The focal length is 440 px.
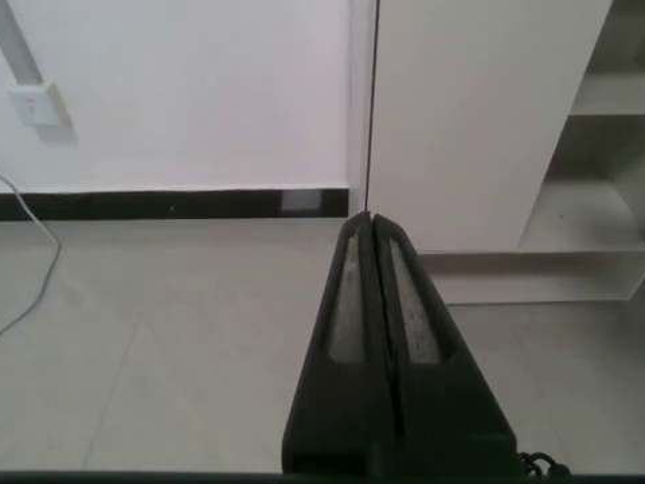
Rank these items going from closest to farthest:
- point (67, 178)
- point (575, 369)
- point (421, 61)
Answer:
point (421, 61)
point (575, 369)
point (67, 178)

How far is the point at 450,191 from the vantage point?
2.090 feet

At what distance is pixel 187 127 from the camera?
2.843 ft

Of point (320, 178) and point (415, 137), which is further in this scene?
point (320, 178)

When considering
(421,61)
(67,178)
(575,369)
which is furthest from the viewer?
(67,178)

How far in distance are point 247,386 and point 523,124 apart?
1.835 ft

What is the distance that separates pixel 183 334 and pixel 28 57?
1.809 feet

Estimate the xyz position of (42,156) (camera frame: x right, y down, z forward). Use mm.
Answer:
(-567, -172, 900)

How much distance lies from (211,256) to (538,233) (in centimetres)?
62.3

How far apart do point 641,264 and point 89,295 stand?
101.6 centimetres

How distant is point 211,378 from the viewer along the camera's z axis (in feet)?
2.338

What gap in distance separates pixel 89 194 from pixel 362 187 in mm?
634

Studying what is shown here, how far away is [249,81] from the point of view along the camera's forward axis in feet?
2.668

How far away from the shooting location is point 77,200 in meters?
0.953

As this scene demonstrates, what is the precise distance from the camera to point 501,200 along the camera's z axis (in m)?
0.650

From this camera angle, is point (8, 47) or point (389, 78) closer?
point (389, 78)

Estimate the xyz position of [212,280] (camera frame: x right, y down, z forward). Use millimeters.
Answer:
(-216, 75, 865)

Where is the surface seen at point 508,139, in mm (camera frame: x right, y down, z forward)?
(249, -138, 584)

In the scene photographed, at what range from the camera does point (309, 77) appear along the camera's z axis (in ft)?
2.657

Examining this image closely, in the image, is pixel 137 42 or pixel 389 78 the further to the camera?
pixel 137 42

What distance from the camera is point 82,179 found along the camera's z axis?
0.932 metres

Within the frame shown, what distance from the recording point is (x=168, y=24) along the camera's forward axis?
75.3 centimetres

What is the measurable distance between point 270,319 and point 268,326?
0.016 metres
